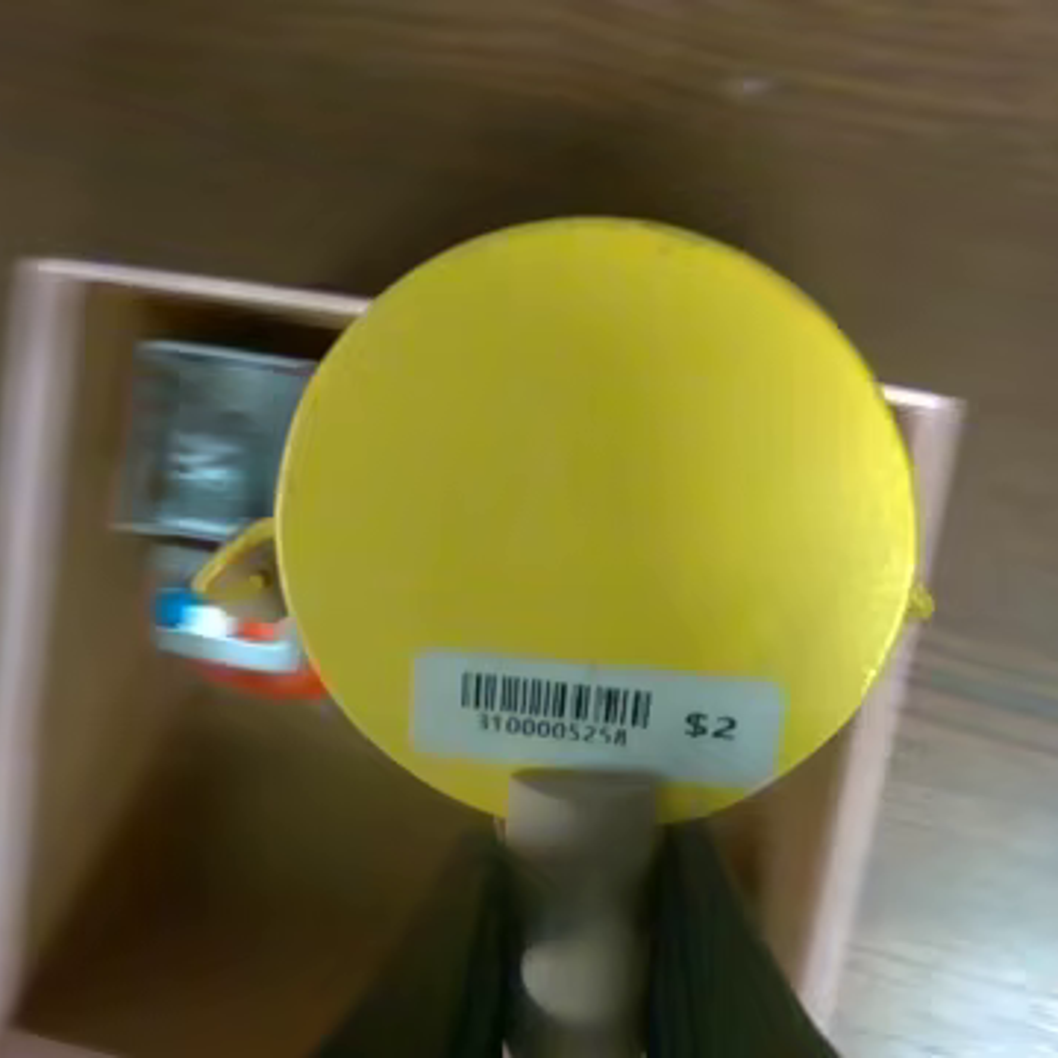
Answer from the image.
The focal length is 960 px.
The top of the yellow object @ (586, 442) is 8 inches above the table.
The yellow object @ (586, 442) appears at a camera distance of 3 inches.
